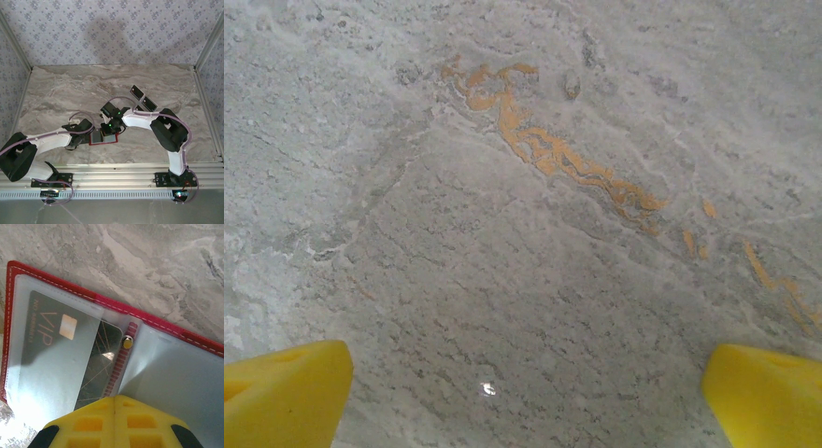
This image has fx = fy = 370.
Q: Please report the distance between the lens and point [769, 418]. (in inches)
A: 2.9 inches
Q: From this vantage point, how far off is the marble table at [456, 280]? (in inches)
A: 4.1 inches
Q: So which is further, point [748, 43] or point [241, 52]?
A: point [241, 52]
